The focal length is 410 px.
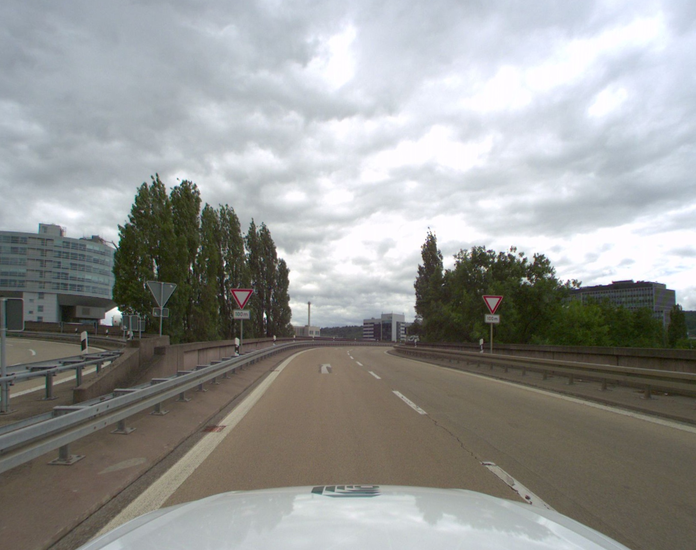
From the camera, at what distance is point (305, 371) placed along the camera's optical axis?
15535 mm

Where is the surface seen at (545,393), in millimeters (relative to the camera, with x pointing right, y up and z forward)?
(4748, -2818, 9826)

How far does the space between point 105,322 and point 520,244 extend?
72772 mm

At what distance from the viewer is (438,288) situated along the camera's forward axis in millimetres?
30786

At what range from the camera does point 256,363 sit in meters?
17.8

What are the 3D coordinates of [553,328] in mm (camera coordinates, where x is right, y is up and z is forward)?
(12603, -3287, 25518)

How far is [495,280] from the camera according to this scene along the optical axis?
1269 inches

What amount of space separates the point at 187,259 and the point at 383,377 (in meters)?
27.9

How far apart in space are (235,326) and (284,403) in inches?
1689

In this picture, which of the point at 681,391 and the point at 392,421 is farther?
the point at 681,391

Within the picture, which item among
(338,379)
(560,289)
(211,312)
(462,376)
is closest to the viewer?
(338,379)

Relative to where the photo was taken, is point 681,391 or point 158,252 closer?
point 681,391

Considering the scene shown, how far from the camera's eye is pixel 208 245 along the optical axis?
45094mm

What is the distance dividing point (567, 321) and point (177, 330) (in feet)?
95.9

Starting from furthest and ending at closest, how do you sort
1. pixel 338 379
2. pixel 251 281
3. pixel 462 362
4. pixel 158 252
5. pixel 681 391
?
pixel 251 281 → pixel 158 252 → pixel 462 362 → pixel 338 379 → pixel 681 391

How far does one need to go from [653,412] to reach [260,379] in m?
9.74

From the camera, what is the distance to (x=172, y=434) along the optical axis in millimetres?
5658

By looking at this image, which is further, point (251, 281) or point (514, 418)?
point (251, 281)

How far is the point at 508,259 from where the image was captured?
31.2 meters

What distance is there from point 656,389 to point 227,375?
11279 millimetres

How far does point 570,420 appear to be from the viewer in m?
6.79

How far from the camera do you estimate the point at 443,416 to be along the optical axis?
7.22 meters

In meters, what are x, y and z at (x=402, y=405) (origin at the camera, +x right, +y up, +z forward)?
(1.11, -2.65, 8.29)
